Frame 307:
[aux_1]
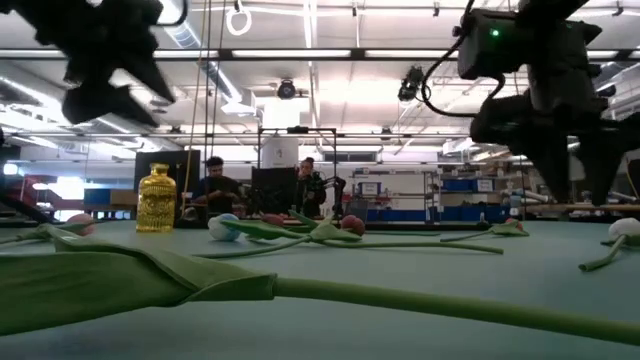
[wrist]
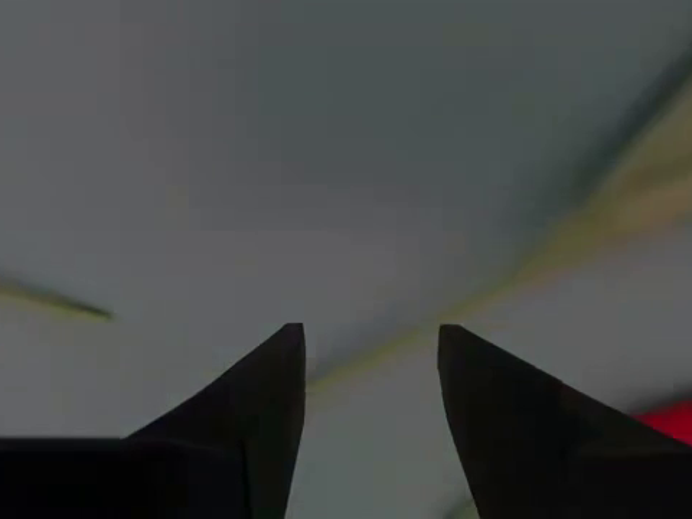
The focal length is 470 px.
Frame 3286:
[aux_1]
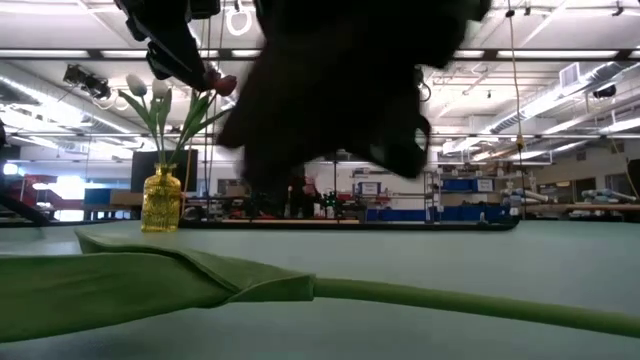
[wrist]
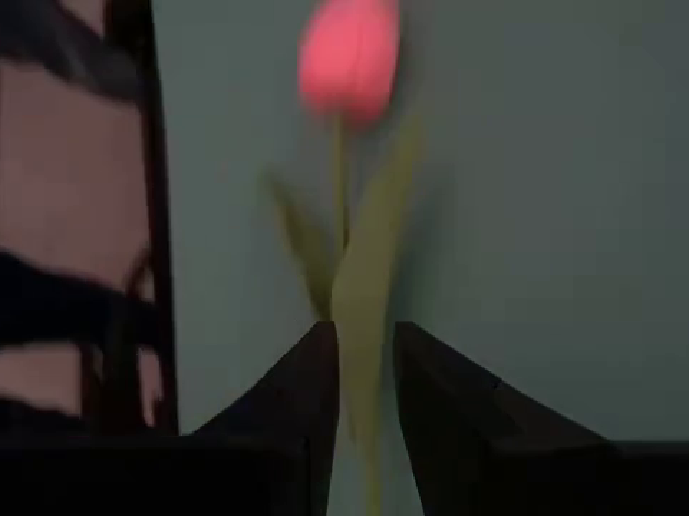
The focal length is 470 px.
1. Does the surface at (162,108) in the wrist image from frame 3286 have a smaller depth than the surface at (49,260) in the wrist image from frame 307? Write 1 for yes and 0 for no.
0
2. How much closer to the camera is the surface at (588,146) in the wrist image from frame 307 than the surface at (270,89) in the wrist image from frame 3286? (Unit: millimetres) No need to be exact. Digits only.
70
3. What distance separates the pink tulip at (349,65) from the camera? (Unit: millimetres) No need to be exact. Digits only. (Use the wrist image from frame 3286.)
149
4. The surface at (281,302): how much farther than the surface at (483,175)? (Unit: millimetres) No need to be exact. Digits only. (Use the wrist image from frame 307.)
30
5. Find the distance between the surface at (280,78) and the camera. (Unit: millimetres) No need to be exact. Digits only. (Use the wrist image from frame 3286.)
195
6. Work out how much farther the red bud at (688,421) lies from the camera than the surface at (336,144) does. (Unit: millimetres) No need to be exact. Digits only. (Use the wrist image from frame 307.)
31
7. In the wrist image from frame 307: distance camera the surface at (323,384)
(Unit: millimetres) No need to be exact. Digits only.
184
